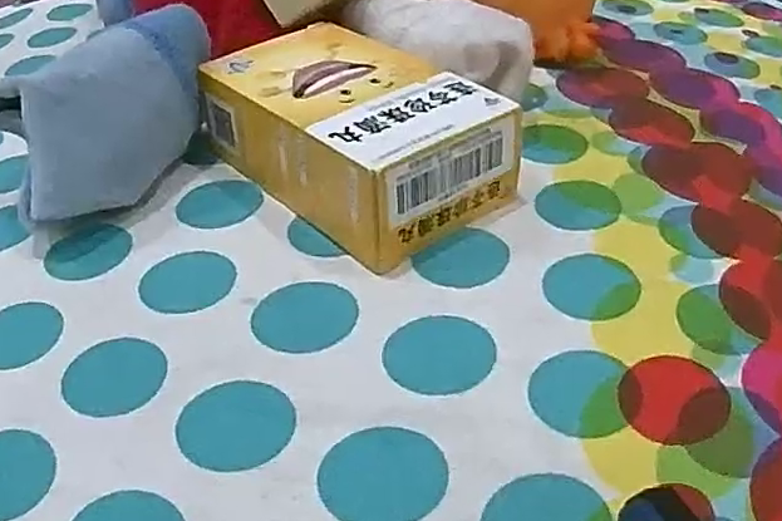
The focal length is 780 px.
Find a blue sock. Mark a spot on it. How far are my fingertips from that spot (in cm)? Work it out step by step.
Where the fingertips would meet: at (294, 486), depth ≈ 12.9 cm
Blue sock: at (113, 112), depth ≈ 20.4 cm
Ahead = object depth - fingertip depth = 20.4 - 12.9 = 7.5 cm
Right of the fingertips ≈ -4.9 cm
Down from the fingertips ≈ -8.0 cm
Total distance = √(ahead² + right² + down²) = √(7.5² + (-4.9)² + (-8.0)²) = 12.0 cm
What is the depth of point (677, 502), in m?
0.10
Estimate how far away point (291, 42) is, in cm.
23.7
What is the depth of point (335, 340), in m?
0.18
